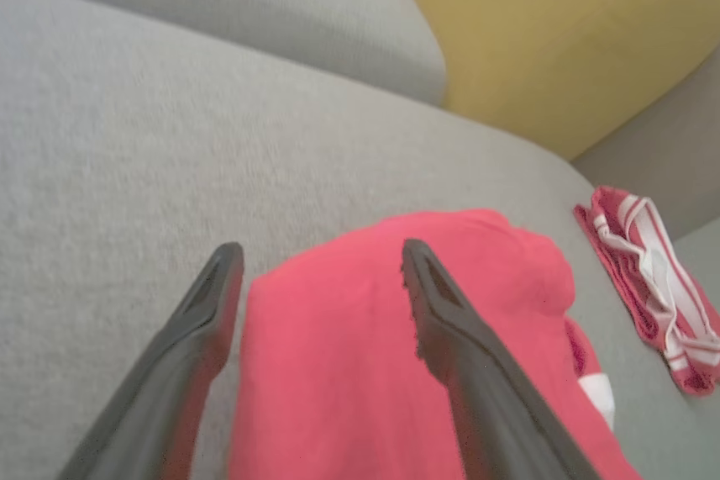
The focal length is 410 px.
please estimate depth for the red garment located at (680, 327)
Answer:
34.6 cm.
